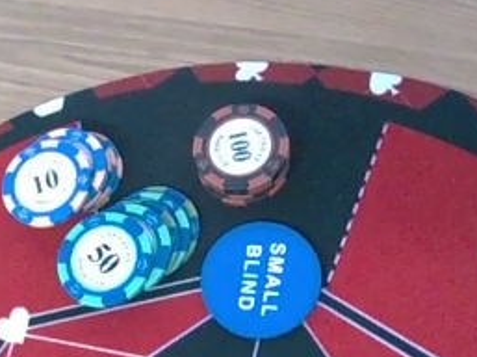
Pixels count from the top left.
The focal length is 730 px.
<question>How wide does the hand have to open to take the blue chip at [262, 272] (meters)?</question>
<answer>0.047 m</answer>
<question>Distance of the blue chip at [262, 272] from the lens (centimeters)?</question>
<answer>Roughly 29.3 cm from the viewpoint.</answer>
